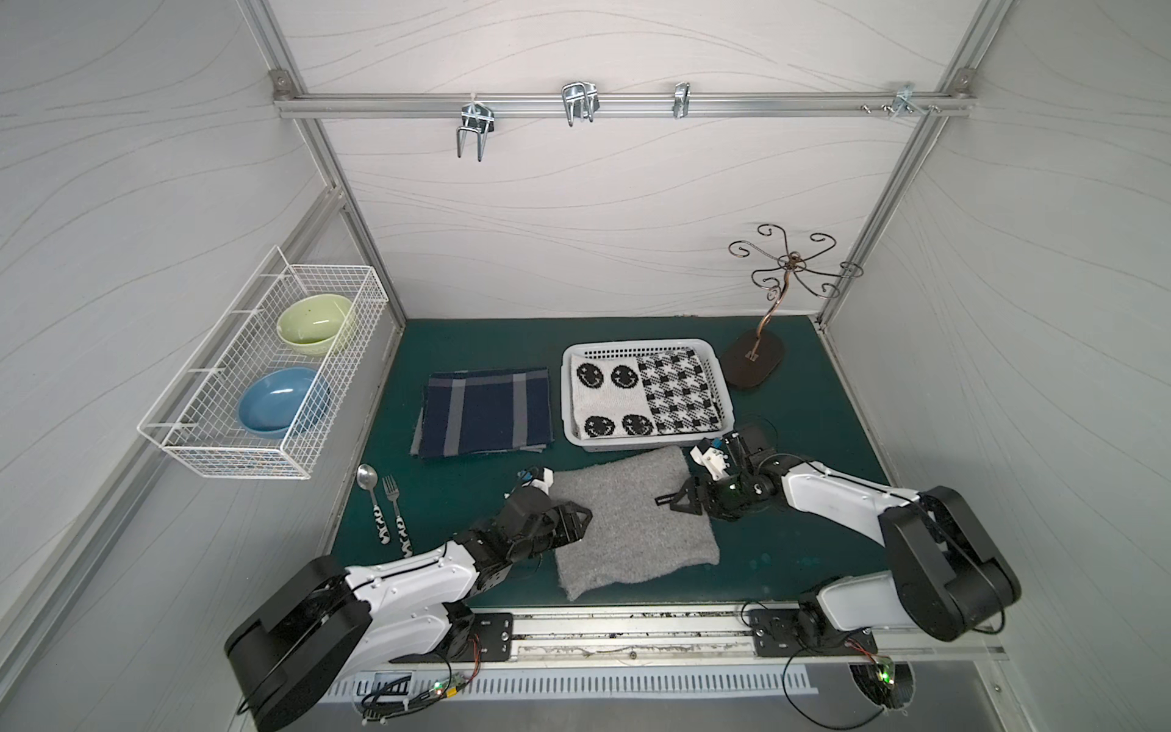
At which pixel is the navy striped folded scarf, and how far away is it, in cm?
(461, 412), 101.3 cm
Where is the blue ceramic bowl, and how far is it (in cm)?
(277, 402), 66.9 cm
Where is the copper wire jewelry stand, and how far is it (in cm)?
(752, 358), 112.4 cm
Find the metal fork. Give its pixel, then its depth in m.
(391, 489), 0.919 m
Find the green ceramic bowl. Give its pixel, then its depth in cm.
(311, 324), 74.6 cm
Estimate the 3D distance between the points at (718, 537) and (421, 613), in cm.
52.3
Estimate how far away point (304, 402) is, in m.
0.585
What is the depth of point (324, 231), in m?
0.866
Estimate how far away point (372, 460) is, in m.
0.956
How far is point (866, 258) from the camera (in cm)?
108.4
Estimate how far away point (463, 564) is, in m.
0.587
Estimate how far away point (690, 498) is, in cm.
80.3
